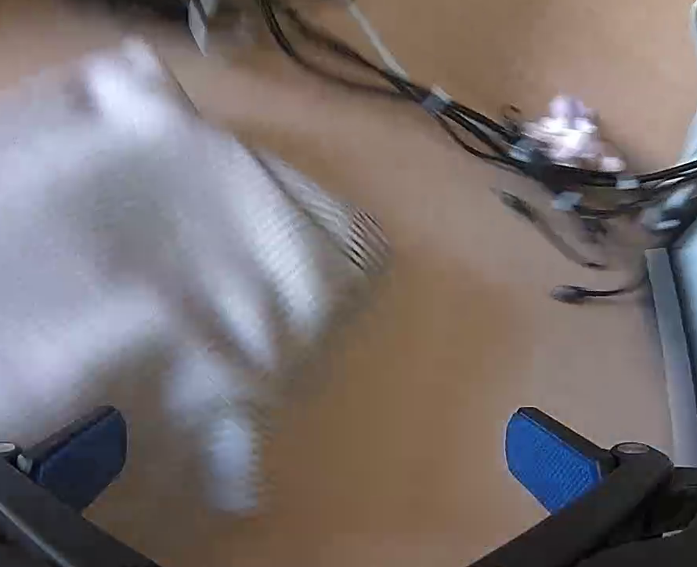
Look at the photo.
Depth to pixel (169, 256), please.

21.1 cm.

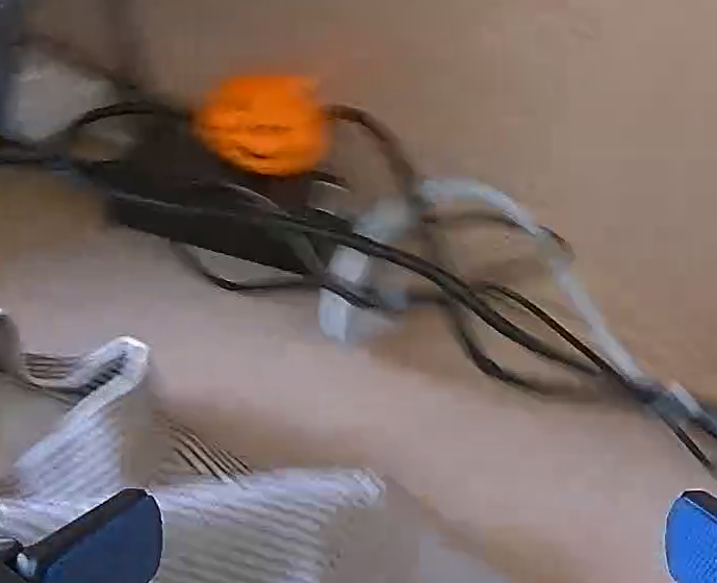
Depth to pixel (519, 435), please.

32.8 cm.

